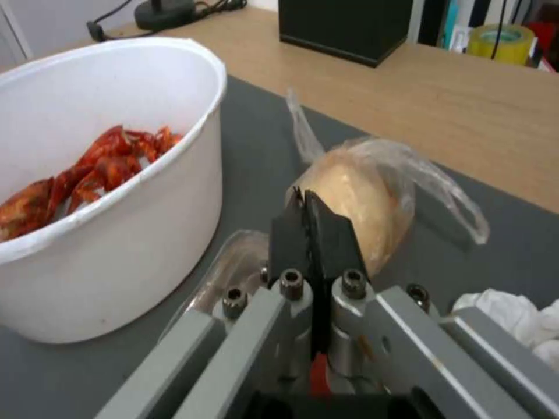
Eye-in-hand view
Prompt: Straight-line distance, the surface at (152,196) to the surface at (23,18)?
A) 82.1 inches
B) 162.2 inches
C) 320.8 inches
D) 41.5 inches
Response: D)

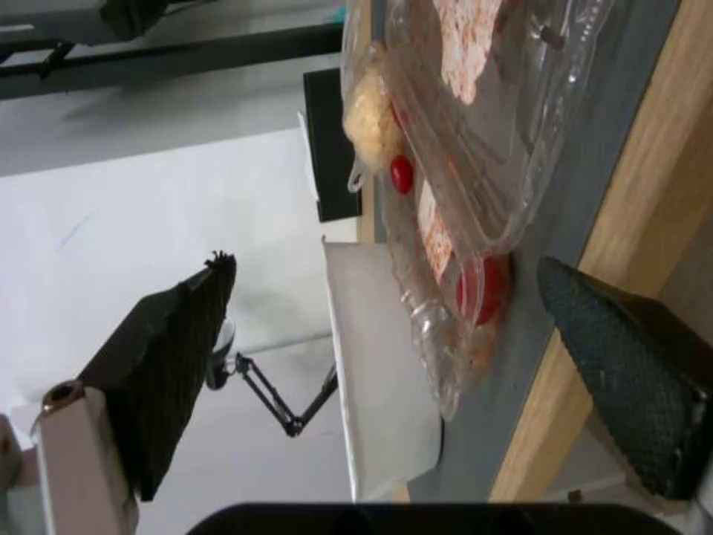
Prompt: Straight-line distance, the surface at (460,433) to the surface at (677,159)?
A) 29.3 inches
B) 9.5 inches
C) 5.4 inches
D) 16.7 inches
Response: B)

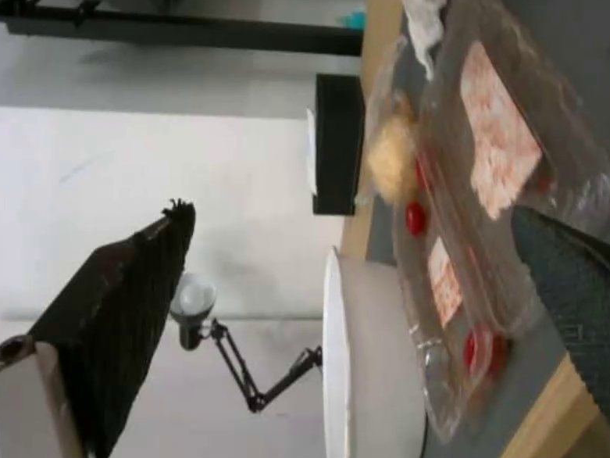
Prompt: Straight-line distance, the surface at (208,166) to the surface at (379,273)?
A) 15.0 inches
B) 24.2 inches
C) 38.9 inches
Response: B)

